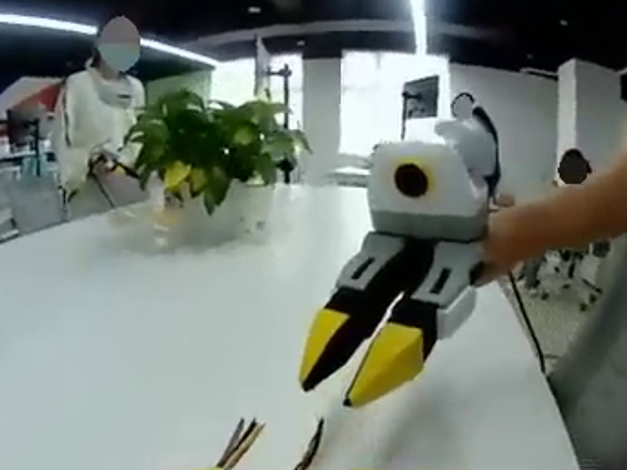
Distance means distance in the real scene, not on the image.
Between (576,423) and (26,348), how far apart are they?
549 millimetres

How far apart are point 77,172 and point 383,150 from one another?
1.41 meters

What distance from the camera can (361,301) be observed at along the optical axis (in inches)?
8.47

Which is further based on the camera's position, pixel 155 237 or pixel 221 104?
pixel 155 237

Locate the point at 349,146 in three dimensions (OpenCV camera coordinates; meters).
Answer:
(0.497, -1.242, 5.280)

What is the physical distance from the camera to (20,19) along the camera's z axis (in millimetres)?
2934

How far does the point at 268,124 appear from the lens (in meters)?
0.72

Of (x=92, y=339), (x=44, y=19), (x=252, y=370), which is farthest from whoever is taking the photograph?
(x=44, y=19)

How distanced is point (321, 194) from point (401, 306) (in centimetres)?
143.3

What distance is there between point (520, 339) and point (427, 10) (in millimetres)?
4496

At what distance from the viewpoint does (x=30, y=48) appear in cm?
390.1

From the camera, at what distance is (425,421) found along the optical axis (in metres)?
0.26

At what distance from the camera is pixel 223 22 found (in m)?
4.53

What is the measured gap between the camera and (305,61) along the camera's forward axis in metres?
5.35

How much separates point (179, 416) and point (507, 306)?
43.3 centimetres

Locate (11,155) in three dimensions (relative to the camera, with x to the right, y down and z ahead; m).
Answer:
(-4.279, -1.347, 4.223)

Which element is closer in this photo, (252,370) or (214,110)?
(252,370)

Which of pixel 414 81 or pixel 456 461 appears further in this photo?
pixel 414 81

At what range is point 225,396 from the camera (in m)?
0.28

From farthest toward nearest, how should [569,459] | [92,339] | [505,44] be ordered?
1. [505,44]
2. [92,339]
3. [569,459]

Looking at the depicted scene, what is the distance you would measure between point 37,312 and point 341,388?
1.378 feet

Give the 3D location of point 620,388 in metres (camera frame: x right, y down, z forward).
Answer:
(0.241, 0.106, 0.209)

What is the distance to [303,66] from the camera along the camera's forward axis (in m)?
5.37
